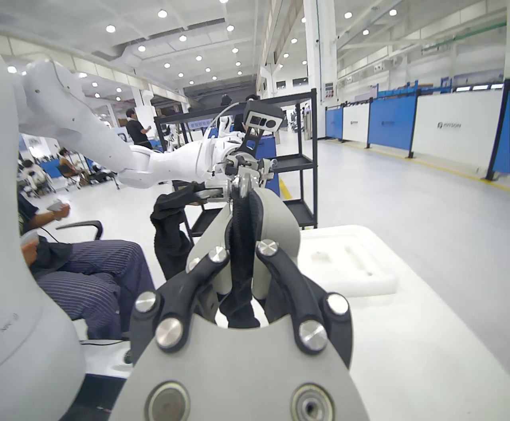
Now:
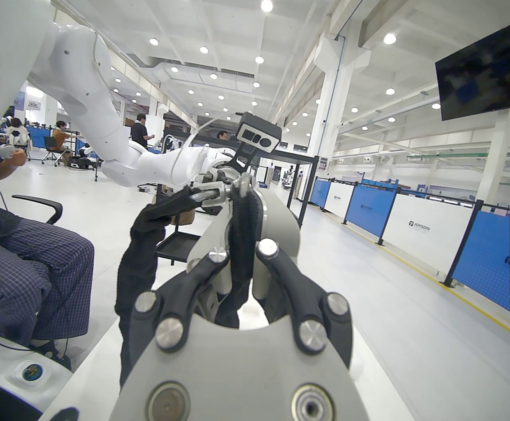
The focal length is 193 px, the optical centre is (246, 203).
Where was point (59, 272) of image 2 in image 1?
[122, 275]
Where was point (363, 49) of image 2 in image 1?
out of view
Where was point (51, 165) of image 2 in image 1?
[75, 190]
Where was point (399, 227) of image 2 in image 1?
[428, 133]
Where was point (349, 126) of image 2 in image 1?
[346, 36]
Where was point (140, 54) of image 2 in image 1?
[103, 48]
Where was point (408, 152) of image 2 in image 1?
[421, 45]
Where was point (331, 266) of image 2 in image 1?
[362, 196]
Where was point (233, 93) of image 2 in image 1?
[209, 48]
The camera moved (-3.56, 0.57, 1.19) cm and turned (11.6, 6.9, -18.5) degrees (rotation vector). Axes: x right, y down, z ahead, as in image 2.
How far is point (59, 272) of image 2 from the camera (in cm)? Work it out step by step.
Match in image 1: (122, 275)
Lens distortion: too large to triangulate
Depth by eye ≈ 62.7 cm
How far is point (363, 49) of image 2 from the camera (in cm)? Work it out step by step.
Match in image 1: out of view, so can't triangulate
Depth by eye ≈ 388.6 cm
